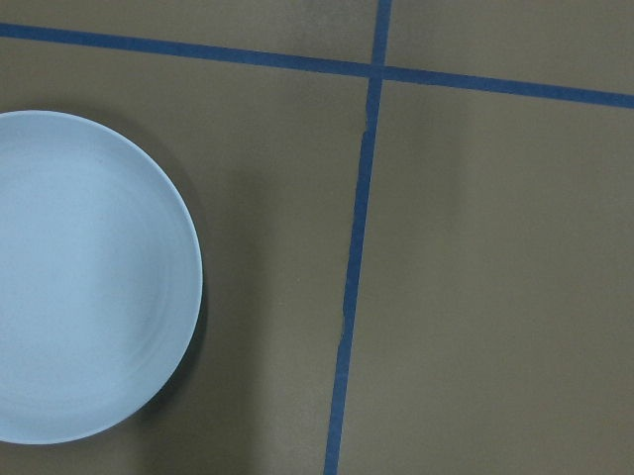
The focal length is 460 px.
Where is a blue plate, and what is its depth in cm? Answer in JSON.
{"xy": [80, 278], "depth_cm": 33.6}
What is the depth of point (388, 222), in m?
0.341
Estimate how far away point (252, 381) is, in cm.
34.2
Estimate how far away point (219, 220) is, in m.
0.340
